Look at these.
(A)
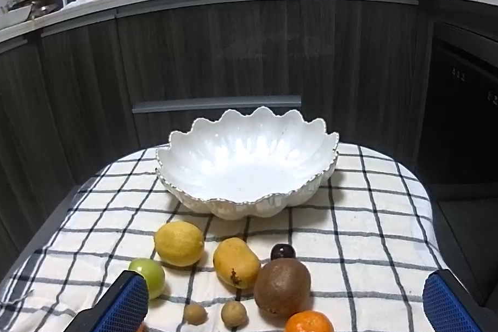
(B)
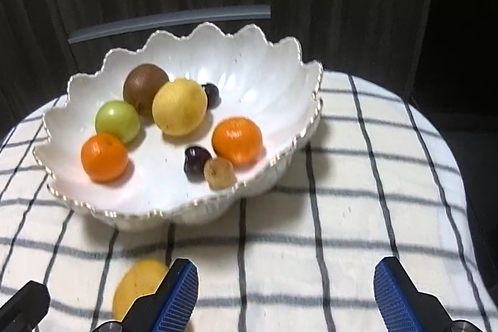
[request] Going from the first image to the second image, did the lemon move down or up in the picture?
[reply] Up.
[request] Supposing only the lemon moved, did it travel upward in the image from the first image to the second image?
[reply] Yes.
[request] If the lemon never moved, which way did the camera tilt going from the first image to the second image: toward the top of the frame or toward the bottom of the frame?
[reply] Toward the bottom of the frame.
